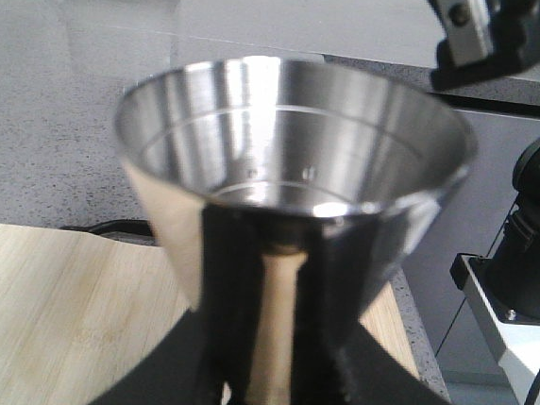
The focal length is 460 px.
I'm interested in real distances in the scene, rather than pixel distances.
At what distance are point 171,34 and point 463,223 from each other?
0.611m

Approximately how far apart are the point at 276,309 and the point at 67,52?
558 millimetres

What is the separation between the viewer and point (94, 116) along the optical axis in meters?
0.421

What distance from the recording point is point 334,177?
12.0cm

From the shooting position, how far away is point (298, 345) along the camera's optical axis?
0.068m

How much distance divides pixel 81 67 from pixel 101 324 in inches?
14.51

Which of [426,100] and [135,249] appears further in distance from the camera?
[135,249]

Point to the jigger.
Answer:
[287, 203]

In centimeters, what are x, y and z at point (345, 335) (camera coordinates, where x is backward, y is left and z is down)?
(-7.4, -1.2, 2.1)

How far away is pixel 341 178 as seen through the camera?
11.9 centimetres

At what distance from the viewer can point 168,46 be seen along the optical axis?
23.79 inches

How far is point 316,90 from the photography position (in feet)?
0.377

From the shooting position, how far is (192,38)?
0.649 meters

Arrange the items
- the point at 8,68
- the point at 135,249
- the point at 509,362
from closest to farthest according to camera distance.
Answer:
the point at 135,249, the point at 509,362, the point at 8,68

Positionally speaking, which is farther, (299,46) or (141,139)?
(299,46)

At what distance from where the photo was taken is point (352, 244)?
5.8 centimetres

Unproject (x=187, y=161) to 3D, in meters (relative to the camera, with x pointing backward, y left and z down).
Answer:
(-0.108, 0.019, -0.009)

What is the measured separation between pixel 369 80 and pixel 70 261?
203 millimetres
